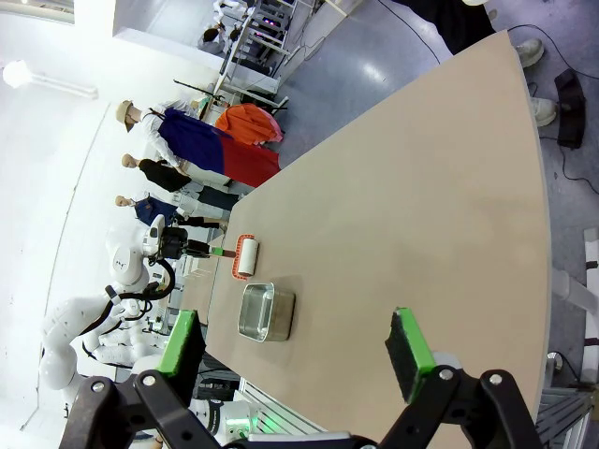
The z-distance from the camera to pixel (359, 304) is 518 mm.
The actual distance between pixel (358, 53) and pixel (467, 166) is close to 2665 mm.
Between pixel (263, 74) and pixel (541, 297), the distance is 4506 mm.
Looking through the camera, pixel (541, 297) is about 269 mm away.
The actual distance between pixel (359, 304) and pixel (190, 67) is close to 4142 mm.
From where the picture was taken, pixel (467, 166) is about 398 mm away.
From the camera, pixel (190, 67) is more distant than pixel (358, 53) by 1117 mm.
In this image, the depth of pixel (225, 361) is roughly 971 mm.
